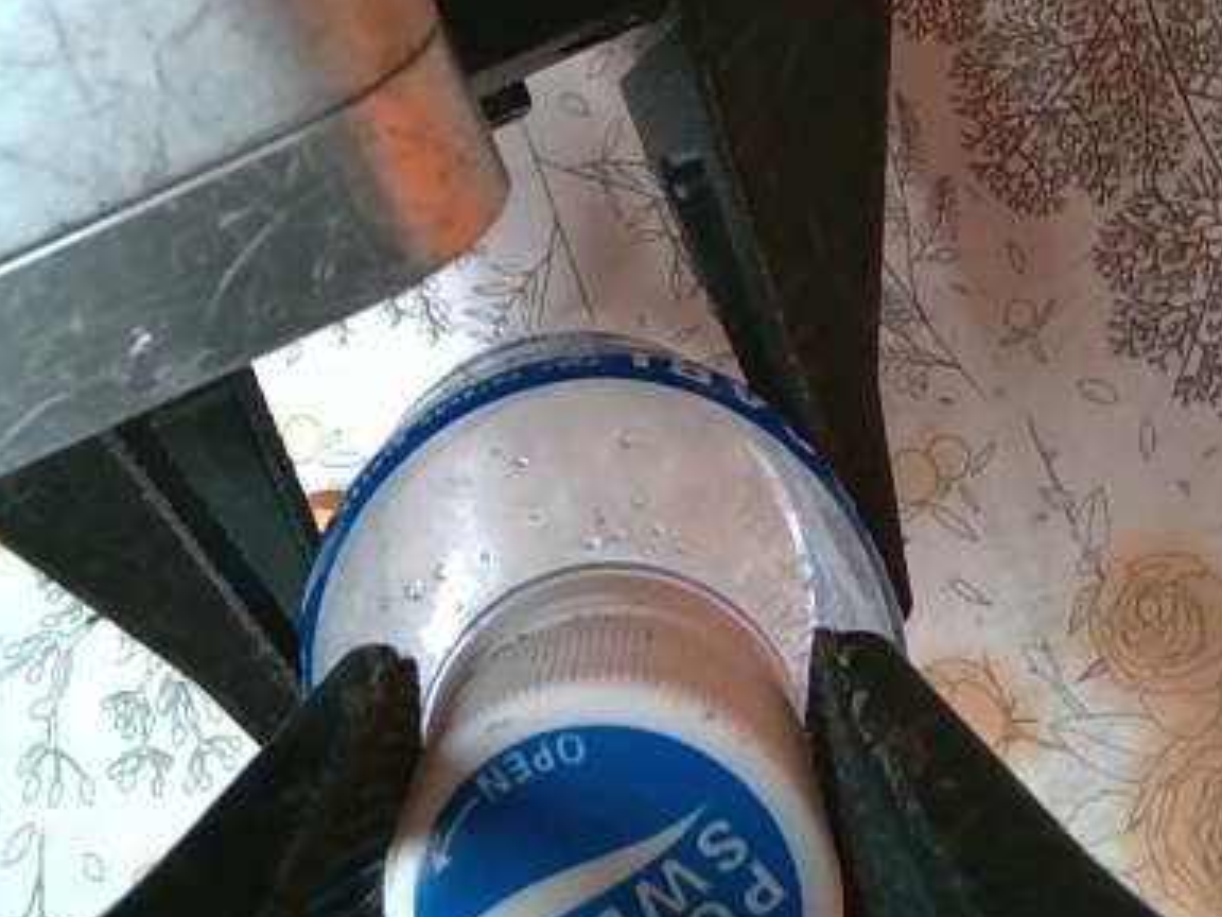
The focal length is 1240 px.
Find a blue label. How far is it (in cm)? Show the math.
Position in the image: (603, 880)
Edge pixels: (418, 881), (800, 881)
Span in pixels = 800 - 418 = 382 px
Actual span ≈ 2.5 cm
Depth = focal length · actual span / span in pixels = 1240 · 2.5 / 382 = 8.1 cm
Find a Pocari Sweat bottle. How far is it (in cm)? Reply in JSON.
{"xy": [603, 546], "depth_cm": 10.4}
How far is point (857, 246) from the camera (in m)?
0.126
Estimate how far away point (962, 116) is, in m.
0.236
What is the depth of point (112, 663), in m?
0.258
